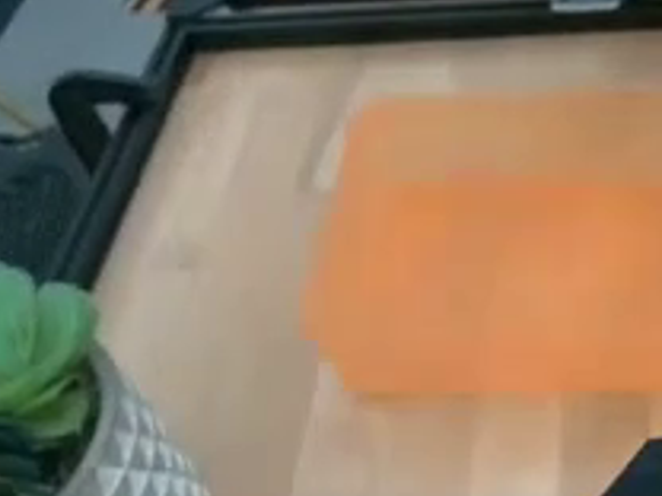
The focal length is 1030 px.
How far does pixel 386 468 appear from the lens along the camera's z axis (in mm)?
552

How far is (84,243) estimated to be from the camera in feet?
2.345

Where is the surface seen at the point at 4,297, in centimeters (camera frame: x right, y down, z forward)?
(-13.3, 2.2, 48.6)

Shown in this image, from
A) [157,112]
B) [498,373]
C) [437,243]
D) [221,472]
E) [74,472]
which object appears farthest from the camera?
[157,112]

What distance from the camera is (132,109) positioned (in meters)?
0.796

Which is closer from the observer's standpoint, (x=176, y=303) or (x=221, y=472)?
(x=221, y=472)

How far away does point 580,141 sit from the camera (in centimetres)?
63.9

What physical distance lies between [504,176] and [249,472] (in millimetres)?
245

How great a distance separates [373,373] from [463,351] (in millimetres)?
55

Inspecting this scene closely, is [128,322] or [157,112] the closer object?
[128,322]

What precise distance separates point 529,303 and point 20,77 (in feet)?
6.953

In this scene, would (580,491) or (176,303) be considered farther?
(176,303)

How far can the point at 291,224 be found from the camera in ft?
2.298

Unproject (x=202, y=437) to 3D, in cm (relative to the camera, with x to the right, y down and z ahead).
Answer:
(-6.7, 10.5, 60.0)

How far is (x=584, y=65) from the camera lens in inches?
29.01

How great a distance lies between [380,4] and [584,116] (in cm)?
25.1

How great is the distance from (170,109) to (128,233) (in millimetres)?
123

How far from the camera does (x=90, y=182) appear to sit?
776 millimetres

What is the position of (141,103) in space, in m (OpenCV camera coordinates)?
(-0.126, -0.101, 0.796)

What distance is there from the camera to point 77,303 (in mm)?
480

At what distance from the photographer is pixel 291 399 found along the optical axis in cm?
60.2

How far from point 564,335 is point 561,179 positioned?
0.580ft

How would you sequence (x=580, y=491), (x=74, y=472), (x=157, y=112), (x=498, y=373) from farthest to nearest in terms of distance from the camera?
(x=157, y=112) > (x=498, y=373) > (x=580, y=491) > (x=74, y=472)
